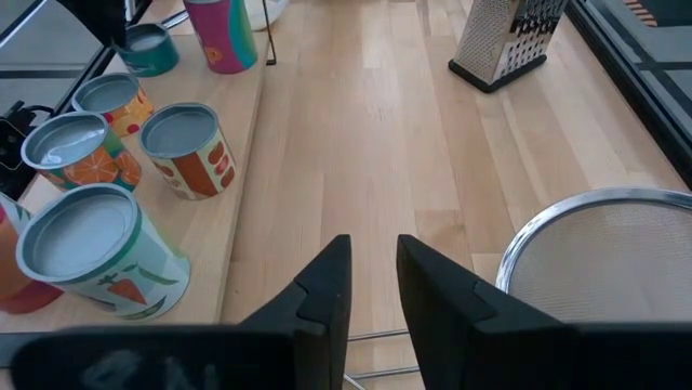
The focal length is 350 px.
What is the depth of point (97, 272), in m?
0.19
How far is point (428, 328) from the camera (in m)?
0.08
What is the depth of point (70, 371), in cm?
3.3
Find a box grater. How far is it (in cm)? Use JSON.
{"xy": [510, 25], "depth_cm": 38.9}
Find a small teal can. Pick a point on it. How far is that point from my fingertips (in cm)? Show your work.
Where the fingertips would meet: at (378, 254), depth ≈ 10.9 cm
Small teal can: at (149, 57), depth ≈ 40.4 cm
Ahead = object depth - fingertip depth = 40.4 - 10.9 = 29.5 cm
Right of the fingertips ≈ -23.8 cm
Down from the fingertips ≈ -17.8 cm
Straight-line distance = √(ahead² + right² + down²) = √(29.5² + (-23.8)² + (-17.8)²) = 41.9 cm
